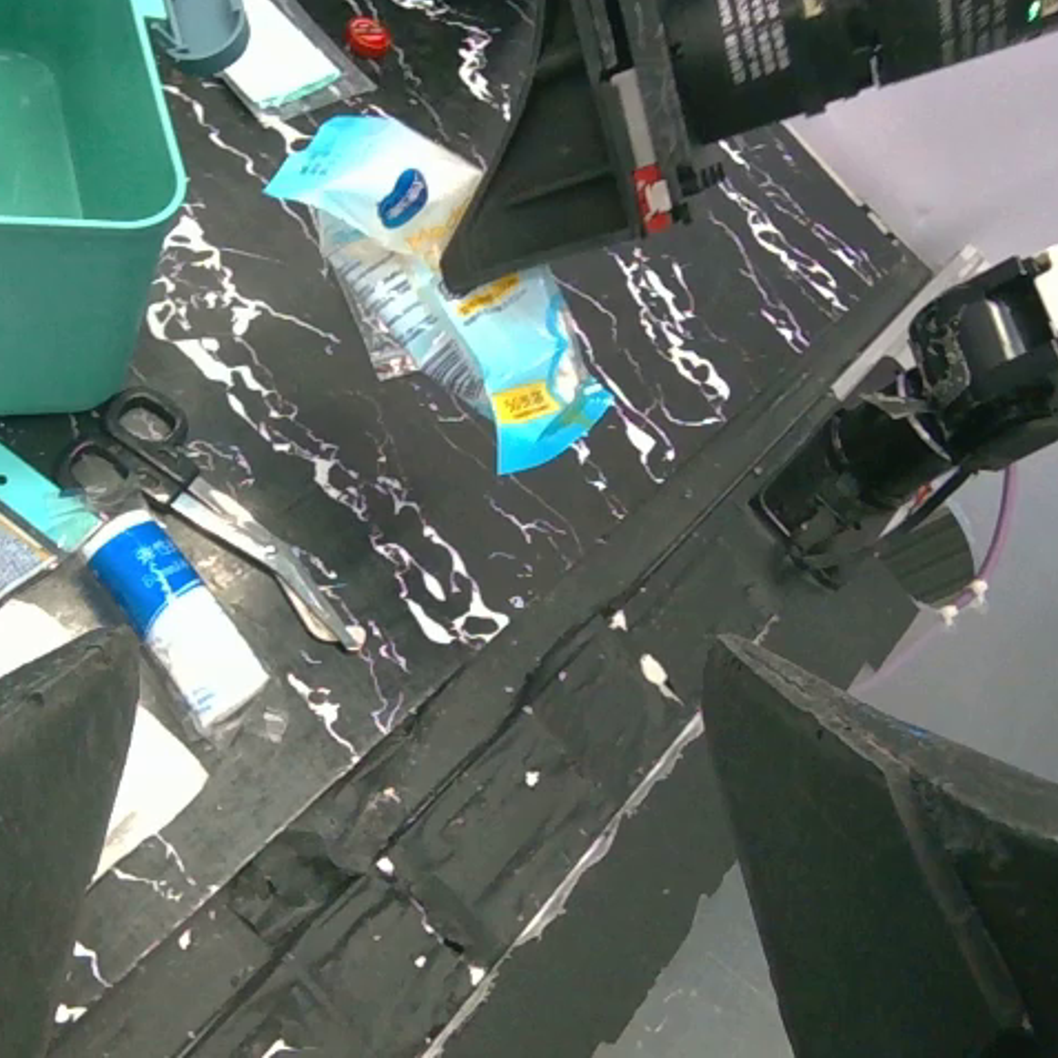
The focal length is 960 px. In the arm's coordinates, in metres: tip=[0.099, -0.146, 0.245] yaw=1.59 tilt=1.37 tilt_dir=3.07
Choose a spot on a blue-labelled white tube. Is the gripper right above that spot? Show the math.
Blue-labelled white tube: at (176, 617)
Going straight down, the gripper lands at: (149, 856)
Gap right in the picture: about -0.005 m, ignoring height (the point only appears right of the landing spot because of the viewpoint)
Gap up in the picture: about 0.081 m
Picture right, in the arm's axes = (cos(yaw), sin(yaw)) = (cos(1.59), sin(1.59)) = (-0.019, 1.000)
Picture up, in the arm's axes = (-sin(yaw), cos(yaw)) = (-1.000, -0.019)
Move = gap right * picture right + gap up * picture up = -0.005 * (-0.019, 1.000) + 0.081 * (-1.000, -0.019) = (-0.081, -0.007) m
New position = tip + move = (0.099, -0.146) + (-0.081, -0.007) = (0.018, -0.153) m
Length of the move = sqrt((-0.081)^2 + (-0.007)^2) = 0.081 m
Lined up (within 0.02 m)? 0.081 >= 0.02, so no
